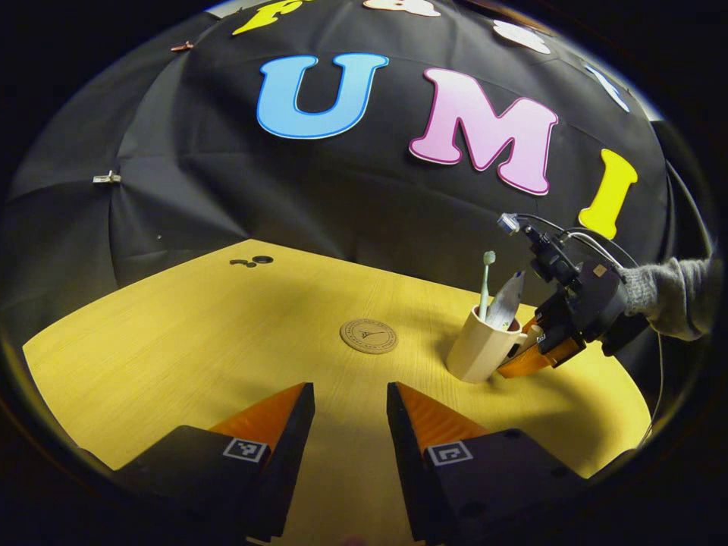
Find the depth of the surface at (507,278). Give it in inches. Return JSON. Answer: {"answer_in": 23}
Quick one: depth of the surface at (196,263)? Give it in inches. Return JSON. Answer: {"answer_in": 18}
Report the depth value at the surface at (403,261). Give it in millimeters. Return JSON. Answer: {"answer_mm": 621}
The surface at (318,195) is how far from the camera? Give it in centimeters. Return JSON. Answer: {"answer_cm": 57}
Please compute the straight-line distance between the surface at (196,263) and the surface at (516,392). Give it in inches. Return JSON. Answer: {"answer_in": 27}
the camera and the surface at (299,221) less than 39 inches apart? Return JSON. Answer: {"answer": true}
